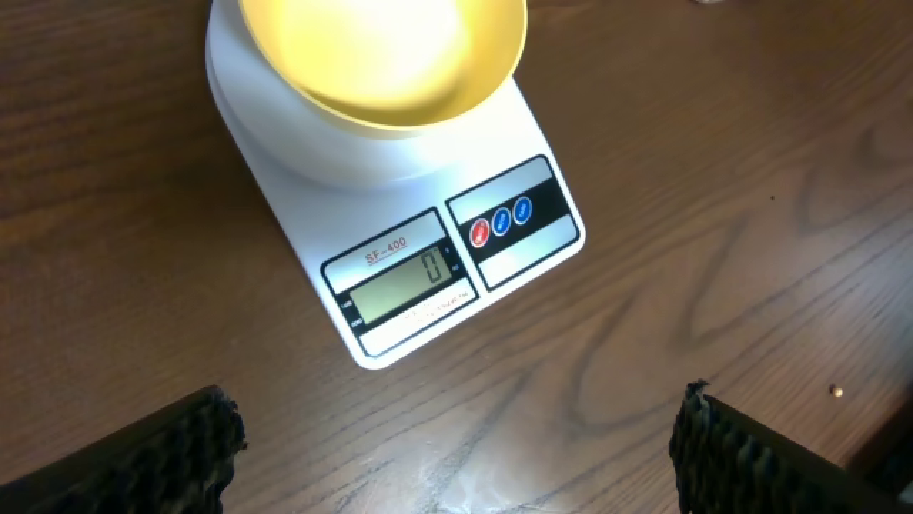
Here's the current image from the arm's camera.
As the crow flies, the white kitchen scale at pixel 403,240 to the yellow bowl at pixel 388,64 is 8.6 cm.
